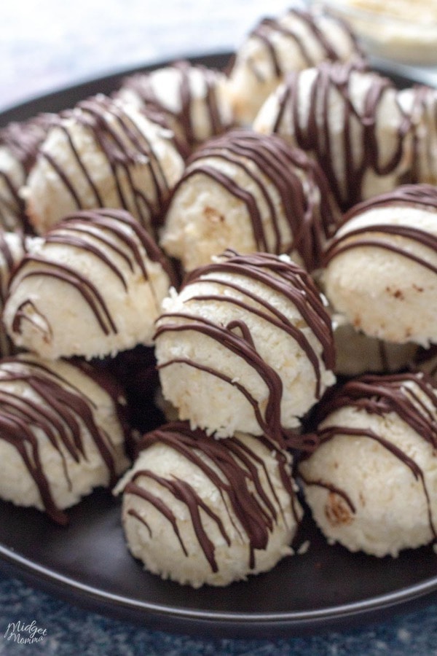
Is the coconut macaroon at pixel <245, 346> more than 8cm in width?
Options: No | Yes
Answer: No
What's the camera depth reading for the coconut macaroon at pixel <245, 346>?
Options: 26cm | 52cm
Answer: 26cm
